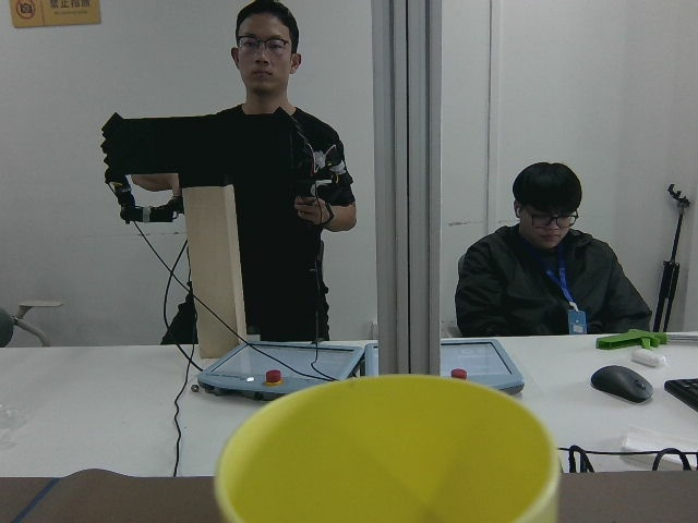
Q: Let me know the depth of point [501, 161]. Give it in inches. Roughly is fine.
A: Roughly 92 in
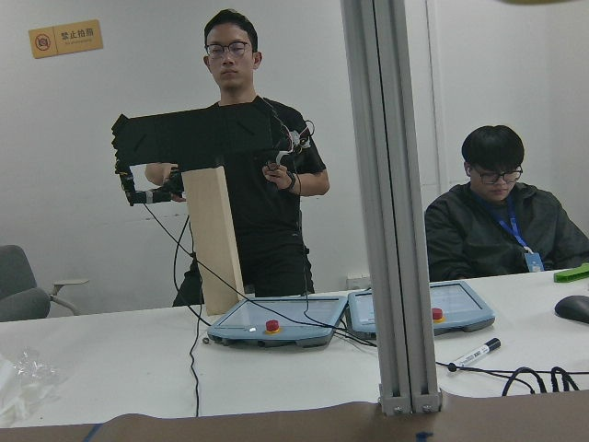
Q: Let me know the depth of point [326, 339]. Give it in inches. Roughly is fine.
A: Roughly 35 in
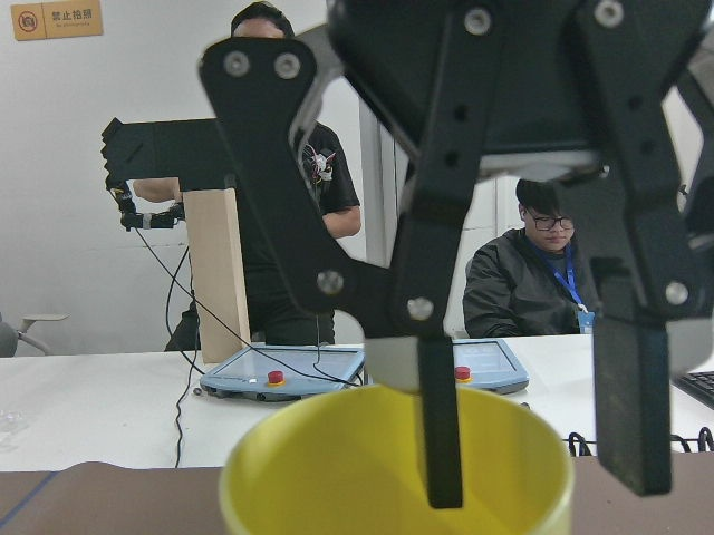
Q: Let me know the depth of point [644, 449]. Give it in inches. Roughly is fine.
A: Roughly 5 in
